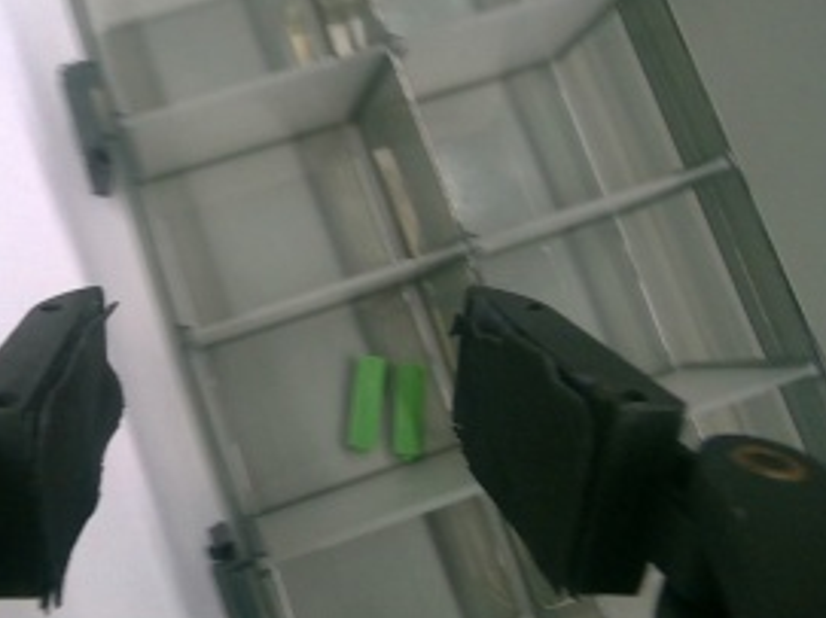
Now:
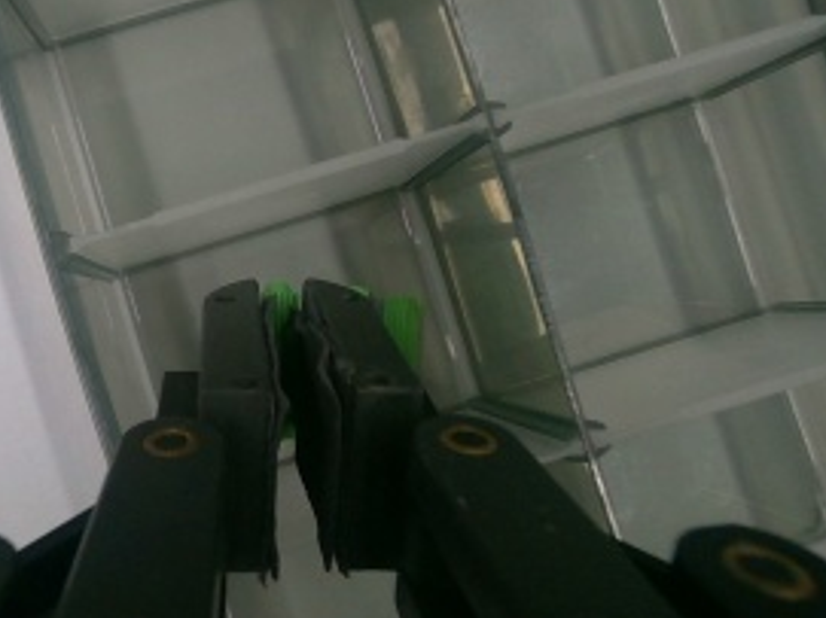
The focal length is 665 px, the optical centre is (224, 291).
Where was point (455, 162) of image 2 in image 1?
[446, 269]
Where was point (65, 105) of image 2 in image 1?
[154, 225]
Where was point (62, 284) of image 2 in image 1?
[183, 366]
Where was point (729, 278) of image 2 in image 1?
[652, 345]
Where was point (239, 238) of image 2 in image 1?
[287, 322]
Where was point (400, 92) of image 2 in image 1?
[403, 214]
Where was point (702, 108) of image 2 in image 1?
[622, 219]
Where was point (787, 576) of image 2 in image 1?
on the gripper
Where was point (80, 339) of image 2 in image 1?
[198, 399]
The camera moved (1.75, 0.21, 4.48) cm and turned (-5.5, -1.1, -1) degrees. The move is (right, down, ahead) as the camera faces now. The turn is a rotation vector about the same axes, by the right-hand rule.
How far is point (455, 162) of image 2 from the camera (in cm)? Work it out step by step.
Same point in image 1: (446, 269)
Lens distortion: small
Corrected for the turn = (446, 269) rotated by (5.5, 1.1, 1) degrees = (463, 208)
Parallax in y = 208 - 162 = 46 px
Pixels from centre = 208 - 291 = -83 px
Depth = (focal length * move down - pixels from centre * move ahead) / parallax = (665 * 0.21 - (-83) * 4.48) / 46 = (139.65 - (-371.84)) / 46 = 511.49 / 46 = 11.1 cm
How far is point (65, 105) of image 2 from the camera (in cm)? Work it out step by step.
Same point in image 1: (154, 225)
Lens distortion: small
Corrected for the turn = (154, 225) rotated by (5.5, 1.1, 1) degrees = (168, 159)
Parallax in x = 168 - 65 = 103 px
Pixels from centre = 168 - 224 = -56 px
Depth = (focal length * move right - pixels from centre * move ahead) / parallax = (665 * 1.75 - (-56) * 4.48) / 103 = (1163.75 - (-250.88)) / 103 = 1414.63 / 103 = 13.7 cm
